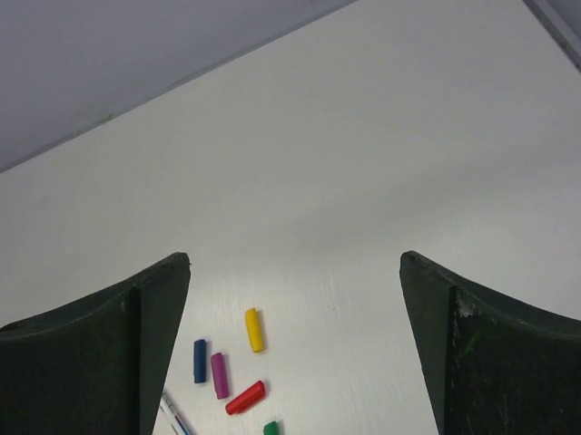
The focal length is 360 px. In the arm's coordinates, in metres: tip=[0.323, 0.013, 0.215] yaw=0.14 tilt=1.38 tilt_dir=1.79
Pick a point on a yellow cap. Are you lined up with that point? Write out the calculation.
Yellow cap: at (254, 330)
Spot straight below the gripper: (381, 334)
Gap right in the image: about -0.120 m
Gap up in the image: about 0.009 m
Image right, in the arm's axes = (cos(yaw), sin(yaw)) = (cos(0.14), sin(0.14)) = (0.990, 0.140)
Image up, in the arm's axes = (-sin(yaw), cos(yaw)) = (-0.140, 0.990)
Move = gap right * image right + gap up * image up = -0.120 * (0.990, 0.140) + 0.009 * (-0.140, 0.990) = (-0.120, -0.008) m
Target = tip + move = (0.323, 0.013) + (-0.120, -0.008) = (0.203, 0.005) m
Length of the move = sqrt((-0.120)^2 + (-0.008)^2) = 0.120 m
Lined up (within 0.02 m)? 0.120 >= 0.02, so no
